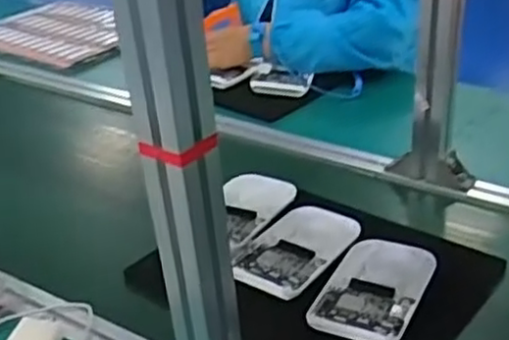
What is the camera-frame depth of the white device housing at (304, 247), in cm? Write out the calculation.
Edge pixels: (254, 288), (333, 211)
True size across the line of sight: about 12.3 cm
Apparent size = sqrt((333 - 254)^2 + (288 - 211)^2) = 110 px
Focal length: about 700 px
Distance = focal length * true size / apparent size = 700 * 12.3 / 110 = 78.3 cm
